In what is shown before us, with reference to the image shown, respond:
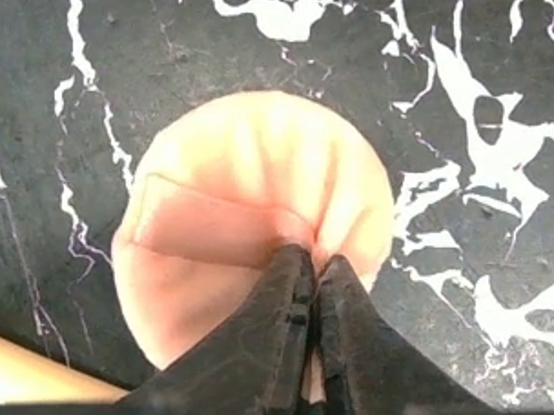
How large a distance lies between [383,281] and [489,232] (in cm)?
2.4

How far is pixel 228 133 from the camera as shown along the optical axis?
15.3cm

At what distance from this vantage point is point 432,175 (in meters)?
0.156

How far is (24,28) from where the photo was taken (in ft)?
0.506

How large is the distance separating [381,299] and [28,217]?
0.232ft

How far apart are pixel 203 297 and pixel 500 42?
78mm

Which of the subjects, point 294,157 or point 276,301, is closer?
point 276,301

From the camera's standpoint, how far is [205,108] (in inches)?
6.08

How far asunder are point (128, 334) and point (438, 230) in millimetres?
64

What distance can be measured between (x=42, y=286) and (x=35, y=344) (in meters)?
0.011

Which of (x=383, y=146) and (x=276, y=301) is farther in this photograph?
(x=383, y=146)

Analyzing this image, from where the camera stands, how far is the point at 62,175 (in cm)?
15.5

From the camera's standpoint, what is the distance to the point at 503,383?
0.157m

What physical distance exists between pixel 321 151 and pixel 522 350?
5.7 cm

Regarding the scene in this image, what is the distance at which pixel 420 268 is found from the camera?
15.7cm

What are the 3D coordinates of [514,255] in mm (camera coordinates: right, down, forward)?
(48, 10, 157)

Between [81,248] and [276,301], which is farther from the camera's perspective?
[81,248]

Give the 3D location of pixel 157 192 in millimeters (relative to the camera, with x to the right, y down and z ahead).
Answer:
(-23, -3, 154)

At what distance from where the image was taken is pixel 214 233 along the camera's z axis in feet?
0.504

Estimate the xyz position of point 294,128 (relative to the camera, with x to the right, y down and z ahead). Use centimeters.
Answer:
(0.4, -1.5, 15.1)

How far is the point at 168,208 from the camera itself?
0.154m
